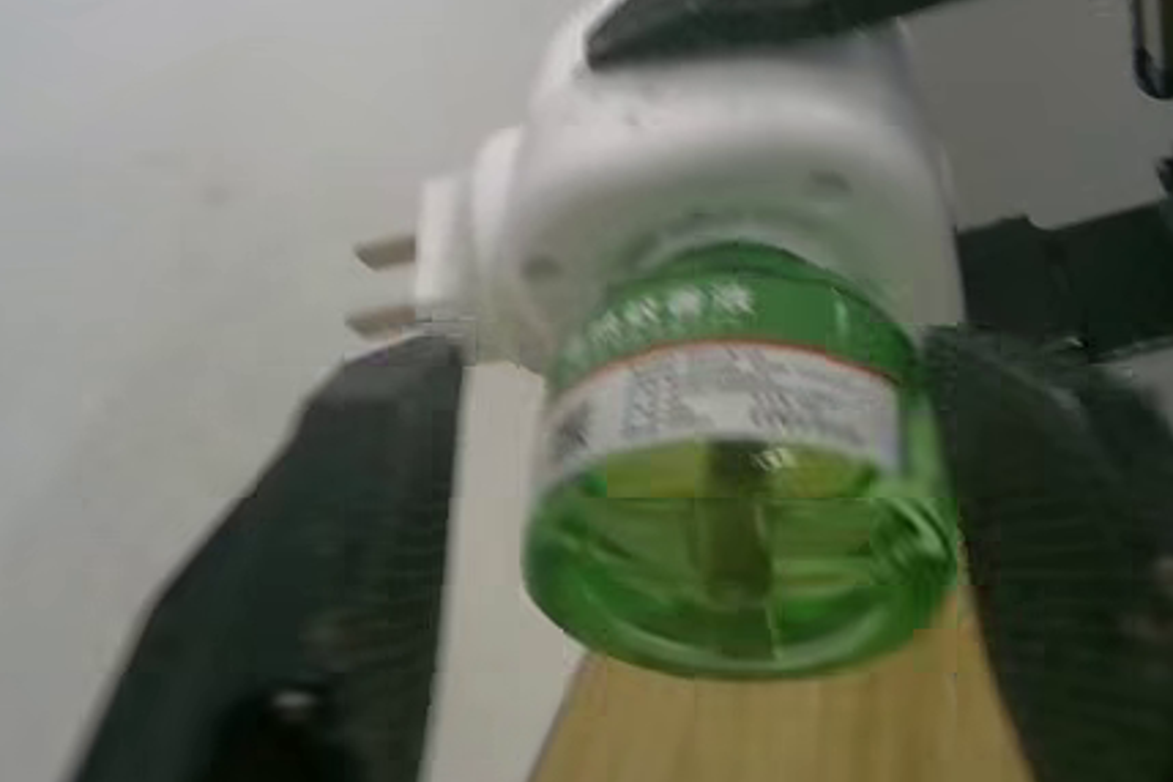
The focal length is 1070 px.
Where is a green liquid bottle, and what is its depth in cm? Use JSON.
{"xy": [766, 567], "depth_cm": 10.0}
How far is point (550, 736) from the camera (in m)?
0.420
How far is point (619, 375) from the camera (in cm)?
9.8
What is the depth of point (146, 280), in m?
0.208
